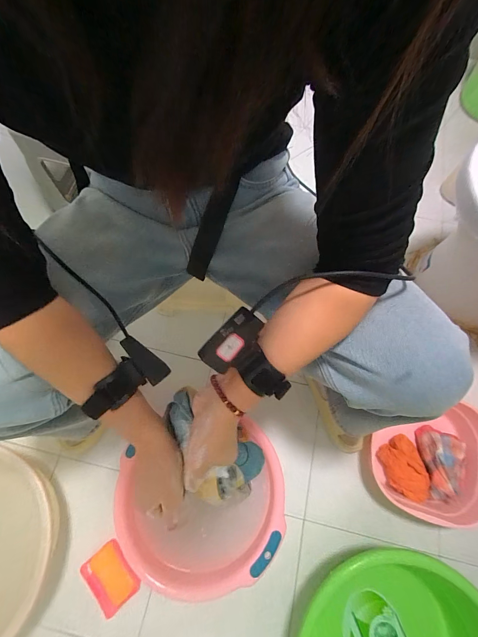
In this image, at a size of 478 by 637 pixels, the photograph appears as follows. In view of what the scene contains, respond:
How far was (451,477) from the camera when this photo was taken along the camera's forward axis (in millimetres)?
616

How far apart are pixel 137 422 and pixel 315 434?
1.749 ft

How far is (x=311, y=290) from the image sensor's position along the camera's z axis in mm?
292

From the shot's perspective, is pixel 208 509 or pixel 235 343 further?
pixel 208 509

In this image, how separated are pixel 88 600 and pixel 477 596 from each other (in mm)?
805

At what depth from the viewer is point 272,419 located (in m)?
0.738

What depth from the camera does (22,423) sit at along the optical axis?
345 millimetres

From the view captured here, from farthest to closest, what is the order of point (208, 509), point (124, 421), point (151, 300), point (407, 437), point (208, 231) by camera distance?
point (407, 437), point (208, 509), point (151, 300), point (208, 231), point (124, 421)

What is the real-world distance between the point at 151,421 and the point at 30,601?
49.8 cm

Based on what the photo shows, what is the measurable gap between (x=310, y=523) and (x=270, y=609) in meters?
0.189

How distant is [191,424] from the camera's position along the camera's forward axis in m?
0.336

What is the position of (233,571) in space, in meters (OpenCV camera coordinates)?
(-0.009, 0.477, 0.546)

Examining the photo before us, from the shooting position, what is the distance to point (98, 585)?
0.614m

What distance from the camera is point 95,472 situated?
79.3cm

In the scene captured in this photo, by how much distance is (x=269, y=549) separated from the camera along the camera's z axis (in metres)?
0.552

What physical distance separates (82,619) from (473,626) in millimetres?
795

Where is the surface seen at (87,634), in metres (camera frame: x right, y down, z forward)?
(-0.326, 0.681, 0.635)

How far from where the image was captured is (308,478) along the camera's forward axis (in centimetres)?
70.0

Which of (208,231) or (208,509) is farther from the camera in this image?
(208,509)

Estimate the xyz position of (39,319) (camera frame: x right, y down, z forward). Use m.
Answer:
(-0.206, 0.001, 0.299)

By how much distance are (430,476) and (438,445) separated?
2.90 inches

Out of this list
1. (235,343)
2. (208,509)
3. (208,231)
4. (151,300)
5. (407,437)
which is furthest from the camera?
(407,437)

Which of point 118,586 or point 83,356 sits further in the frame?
point 118,586
